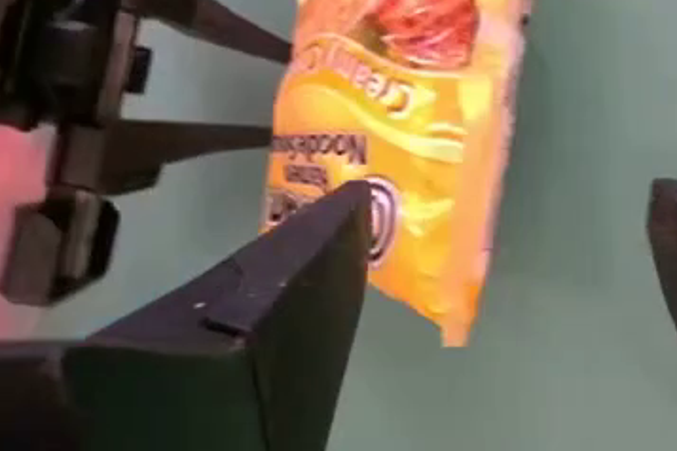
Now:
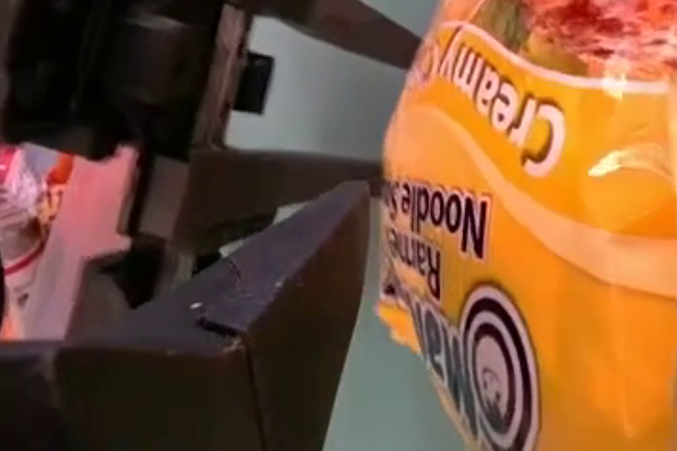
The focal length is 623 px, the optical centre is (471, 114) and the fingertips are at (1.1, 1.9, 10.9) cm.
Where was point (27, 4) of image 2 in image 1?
[4, 20]
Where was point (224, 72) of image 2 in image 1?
[120, 62]
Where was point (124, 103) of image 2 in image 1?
[48, 86]
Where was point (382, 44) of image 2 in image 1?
[248, 41]
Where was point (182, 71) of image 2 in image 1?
[94, 61]
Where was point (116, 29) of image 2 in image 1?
[39, 30]
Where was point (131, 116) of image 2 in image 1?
[54, 95]
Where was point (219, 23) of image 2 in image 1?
[114, 24]
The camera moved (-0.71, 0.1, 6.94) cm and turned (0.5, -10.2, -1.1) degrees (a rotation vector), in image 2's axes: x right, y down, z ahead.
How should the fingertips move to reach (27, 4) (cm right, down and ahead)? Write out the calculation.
In image 1: (4, 20)
Lens distortion: small
Without the rotation = (4, 20) rotated by (-0.5, 10.2, 1.1) degrees = (160, 28)
Disparity in x = 160 - 27 = 133 px
Pixels from centre = 160 - 471 = -311 px
Depth = (focal length × move right - pixels from centre × move ahead) / disparity = (623 × (-0.71) - (-311) × 6.94) / 133 = (-442.33 - (-2158.34)) / 133 = 1716.01 / 133 = 12.9 cm
Right of the camera = (x - centre x) × depth / focal length = (27 - 471) × 12.9 / 623 = -9.2 cm
Down from the camera = (y - centre y) × depth / focal length = (4 - 114) × 12.9 / 623 = -2.3 cm
Offset = (right, down, depth) - fingertips = (-9.2, -2.3, 12.9) - (1.1, 1.9, 10.9) = (-10.3, -4.2, 2.0) cm
Between the fingers? no
